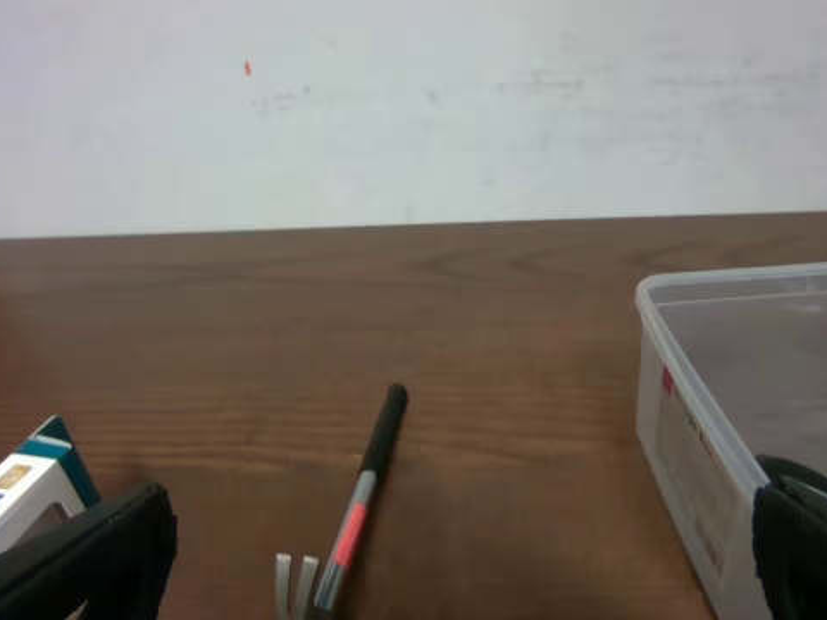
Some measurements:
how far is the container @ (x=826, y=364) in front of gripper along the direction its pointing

That'd be 23.4 centimeters.

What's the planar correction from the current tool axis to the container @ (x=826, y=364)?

The gripper should go 22.2 centimeters to the right and 11.5 centimeters down.

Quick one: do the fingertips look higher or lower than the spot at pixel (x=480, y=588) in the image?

In the image, the fingertips appear higher than the spot at pixel (x=480, y=588).

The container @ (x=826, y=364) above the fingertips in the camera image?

Yes.

